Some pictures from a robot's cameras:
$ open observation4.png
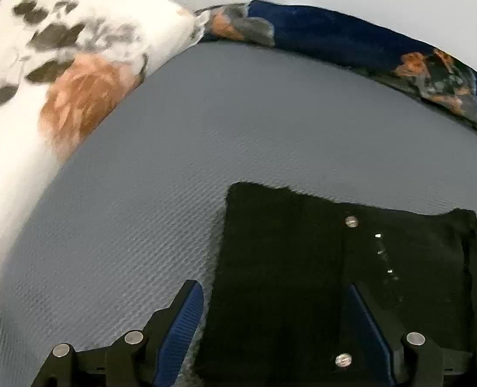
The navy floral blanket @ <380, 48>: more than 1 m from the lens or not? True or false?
False
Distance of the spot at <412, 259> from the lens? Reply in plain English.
Roughly 0.20 m from the viewpoint.
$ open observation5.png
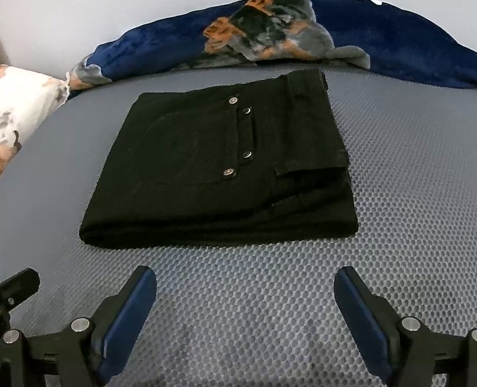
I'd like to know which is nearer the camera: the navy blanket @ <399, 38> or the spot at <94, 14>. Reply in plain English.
The navy blanket @ <399, 38>, it seems.
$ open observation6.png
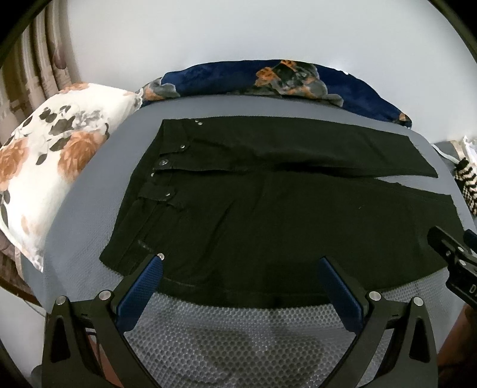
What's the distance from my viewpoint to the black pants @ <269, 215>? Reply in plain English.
About 0.24 m from the camera.
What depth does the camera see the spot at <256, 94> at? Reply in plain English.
Looks like 0.51 m.
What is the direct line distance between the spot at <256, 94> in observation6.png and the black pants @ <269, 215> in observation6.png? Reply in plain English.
Looks like 0.44 m.
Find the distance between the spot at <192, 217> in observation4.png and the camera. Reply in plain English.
I'd say 0.22 m.
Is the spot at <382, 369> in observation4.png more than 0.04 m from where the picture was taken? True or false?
True
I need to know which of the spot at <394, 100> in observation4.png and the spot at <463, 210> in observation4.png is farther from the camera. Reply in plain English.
The spot at <394, 100> in observation4.png is further.
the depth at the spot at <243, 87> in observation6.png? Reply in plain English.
Somewhere near 0.49 m.
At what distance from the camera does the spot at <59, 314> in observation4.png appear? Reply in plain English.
0.15 m.
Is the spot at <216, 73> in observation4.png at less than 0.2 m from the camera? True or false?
False
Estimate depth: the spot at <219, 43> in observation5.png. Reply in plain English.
It's about 0.42 m away.
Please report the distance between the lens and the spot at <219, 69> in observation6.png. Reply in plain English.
The camera is 0.45 m from the spot at <219, 69> in observation6.png.
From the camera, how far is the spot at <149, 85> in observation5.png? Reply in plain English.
Approximately 0.48 m.
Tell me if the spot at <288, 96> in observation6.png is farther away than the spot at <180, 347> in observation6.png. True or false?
True
